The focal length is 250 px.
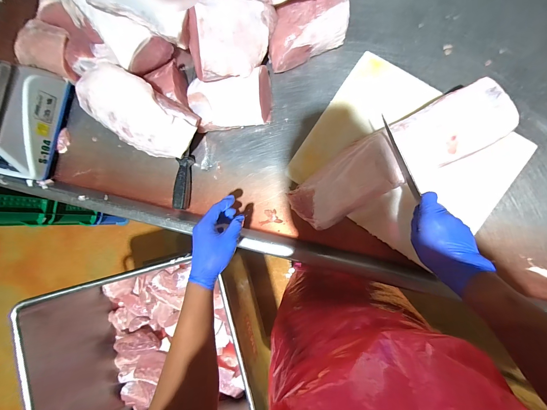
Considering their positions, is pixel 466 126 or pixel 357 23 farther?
pixel 357 23

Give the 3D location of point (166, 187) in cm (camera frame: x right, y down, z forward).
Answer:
(-24.9, -4.1, 59.4)

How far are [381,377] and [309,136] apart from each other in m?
0.44

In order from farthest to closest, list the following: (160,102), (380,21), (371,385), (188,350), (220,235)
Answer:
(380,21)
(160,102)
(220,235)
(188,350)
(371,385)

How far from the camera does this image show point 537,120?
501mm

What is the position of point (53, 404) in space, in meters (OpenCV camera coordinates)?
(-0.721, 0.653, 0.833)

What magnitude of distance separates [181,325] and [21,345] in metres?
0.77

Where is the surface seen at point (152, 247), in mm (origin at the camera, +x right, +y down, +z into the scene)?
(-770, 272, 1615)

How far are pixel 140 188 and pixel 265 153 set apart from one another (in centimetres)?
31.5

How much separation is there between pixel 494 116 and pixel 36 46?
96.1cm

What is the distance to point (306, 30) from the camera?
1.649ft

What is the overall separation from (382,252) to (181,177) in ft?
1.51

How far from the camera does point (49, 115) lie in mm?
600

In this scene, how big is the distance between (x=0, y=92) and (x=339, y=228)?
0.76 metres

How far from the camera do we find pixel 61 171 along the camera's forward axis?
64.3 cm

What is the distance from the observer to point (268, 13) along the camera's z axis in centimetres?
49.8

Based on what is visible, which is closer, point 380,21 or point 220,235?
point 220,235

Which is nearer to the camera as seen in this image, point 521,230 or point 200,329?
point 200,329

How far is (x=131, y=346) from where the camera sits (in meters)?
1.03

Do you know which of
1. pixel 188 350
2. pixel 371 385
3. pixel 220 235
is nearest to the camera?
pixel 371 385

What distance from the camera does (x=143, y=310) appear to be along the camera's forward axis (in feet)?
3.66

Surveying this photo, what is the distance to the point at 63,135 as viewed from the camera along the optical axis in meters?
0.64

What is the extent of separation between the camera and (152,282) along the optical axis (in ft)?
3.40
